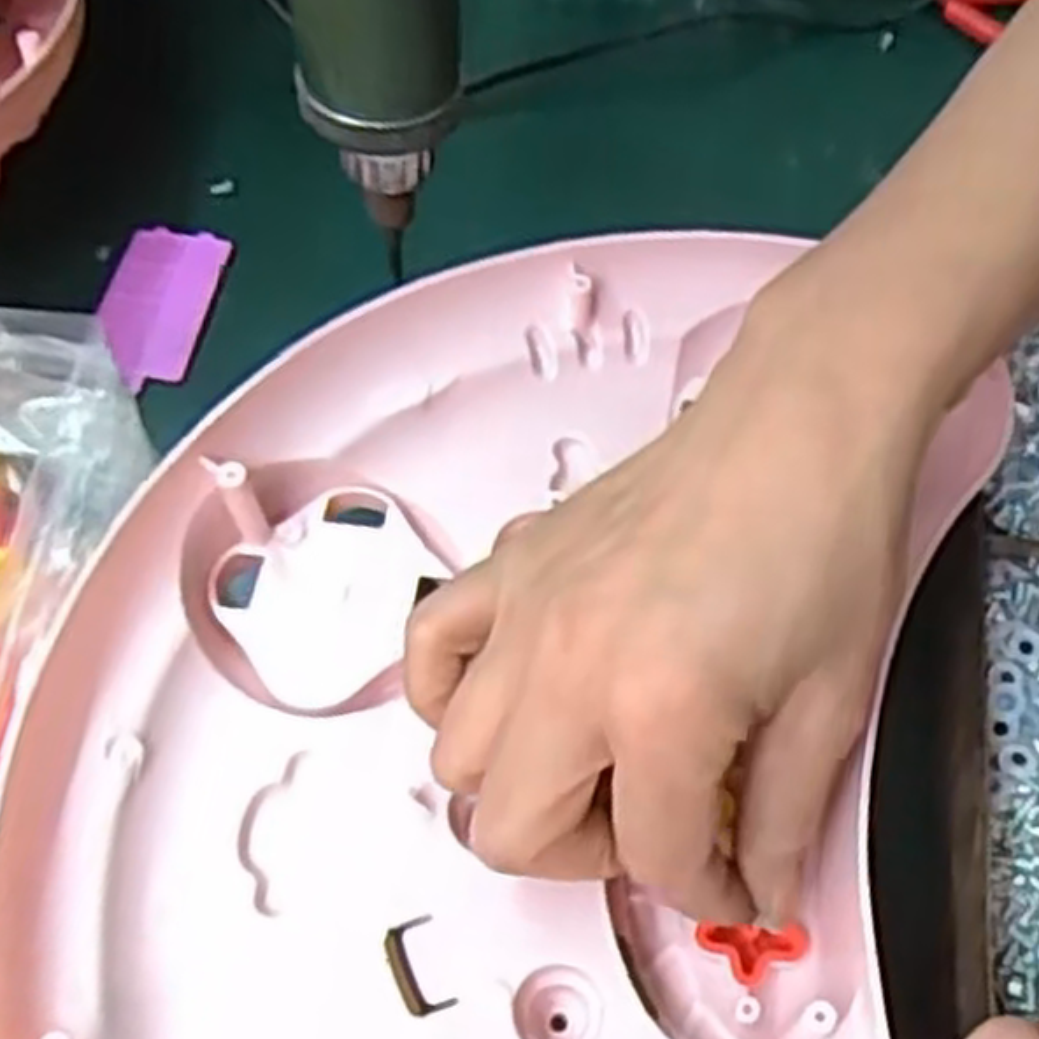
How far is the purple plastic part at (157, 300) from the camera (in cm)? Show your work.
Edges: (197, 232), (133, 393)
Physical size: about 5.7 cm
Size in pixels = sqrt((197 - 133)^2 + (393 - 232)^2) = 173 px
Focal length: about 1340 px
Depth = focal length * physical size / size in pixels = 1340 * 5.7 / 173 = 44.2 cm
